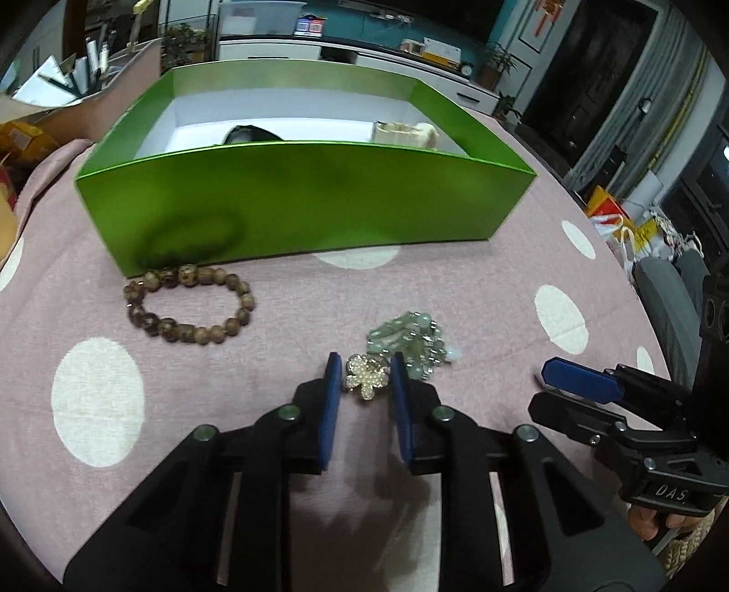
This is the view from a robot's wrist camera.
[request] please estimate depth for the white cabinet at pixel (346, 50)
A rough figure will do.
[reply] approx. 127 cm
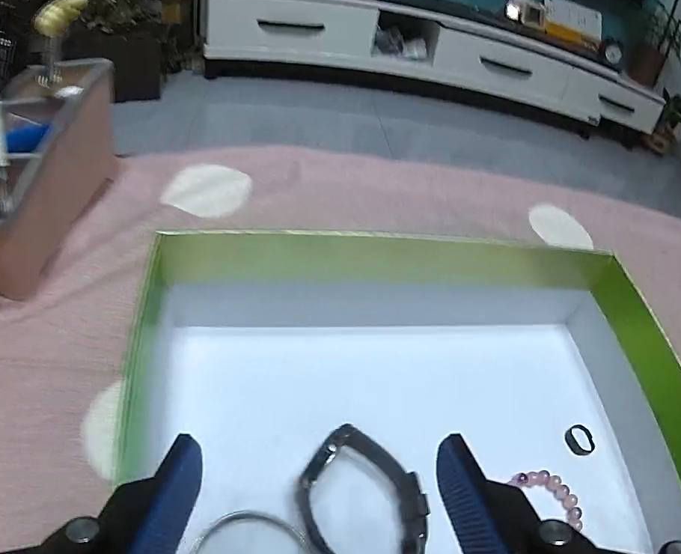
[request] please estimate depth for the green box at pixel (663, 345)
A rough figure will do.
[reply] approx. 22 cm
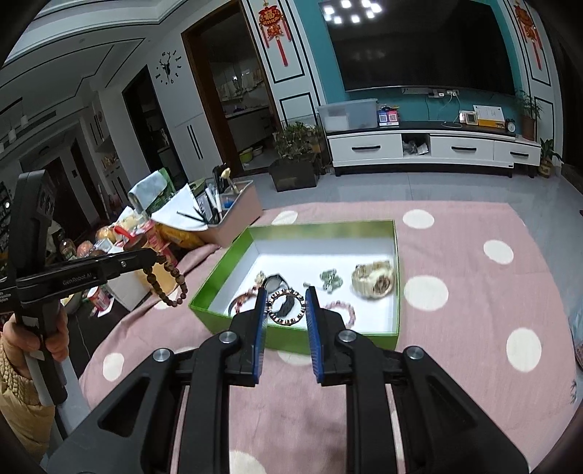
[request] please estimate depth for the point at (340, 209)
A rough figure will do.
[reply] approx. 53 cm
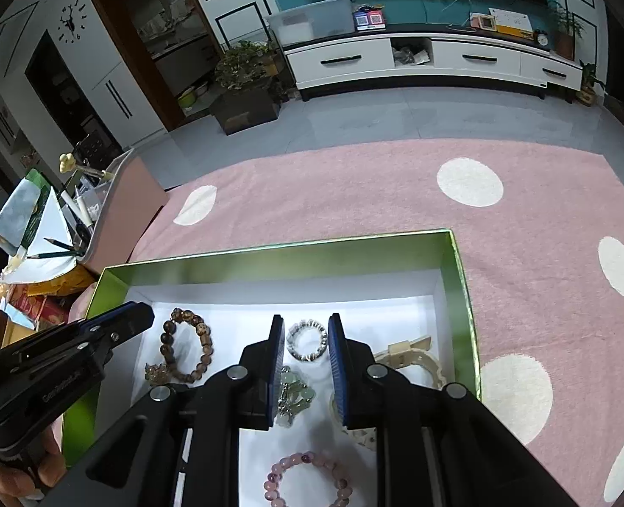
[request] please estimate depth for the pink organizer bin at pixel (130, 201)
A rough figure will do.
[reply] approx. 30 cm
